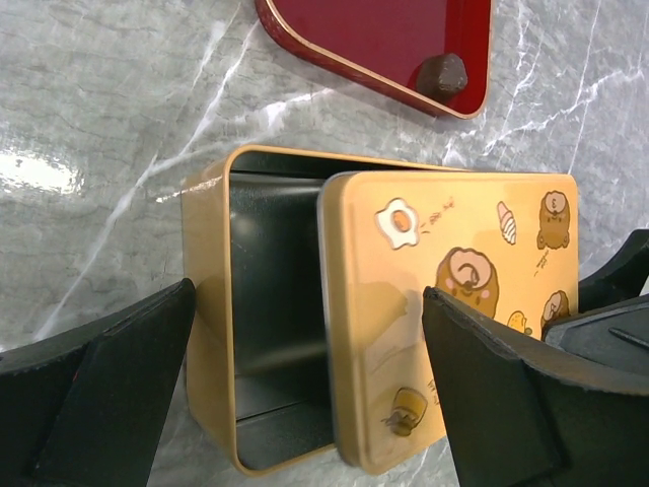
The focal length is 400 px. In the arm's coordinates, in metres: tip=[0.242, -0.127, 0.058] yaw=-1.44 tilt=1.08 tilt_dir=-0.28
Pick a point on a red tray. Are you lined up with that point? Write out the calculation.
Red tray: at (375, 43)
Spot straight below the gripper: (307, 293)
Gap right in the picture: about 0.071 m
Gap up in the picture: about 0.142 m
Picture right, in the arm's axes = (cos(yaw), sin(yaw)) = (cos(-1.44), sin(-1.44)) = (0.130, -0.991)
Picture up, in the arm's axes = (-sin(yaw), cos(yaw)) = (0.991, 0.130)
Move = gap right * picture right + gap up * picture up = 0.071 * (0.130, -0.991) + 0.142 * (0.991, 0.130) = (0.150, -0.052) m
Target = tip + move = (0.242, -0.127) + (0.150, -0.052) = (0.392, -0.179) m
Distance to move = sqrt(0.150^2 + (-0.052)^2) = 0.159 m
Lined up (within 0.02 m)? 0.159 >= 0.02, so no
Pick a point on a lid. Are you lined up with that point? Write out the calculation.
Lid: at (490, 238)
Spot straight below the gripper: (307, 293)
Gap right in the picture: about 0.091 m
Gap up in the picture: about 0.024 m
Picture right, in the arm's axes = (cos(yaw), sin(yaw)) = (cos(-1.44), sin(-1.44)) = (0.130, -0.991)
Picture up, in the arm's axes = (-sin(yaw), cos(yaw)) = (0.991, 0.130)
Move = gap right * picture right + gap up * picture up = 0.091 * (0.130, -0.991) + 0.024 * (0.991, 0.130) = (0.036, -0.087) m
Target = tip + move = (0.242, -0.127) + (0.036, -0.087) = (0.278, -0.214) m
Distance to move = sqrt(0.036^2 + (-0.087)^2) = 0.094 m
Lined up (within 0.02 m)? 0.094 >= 0.02, so no
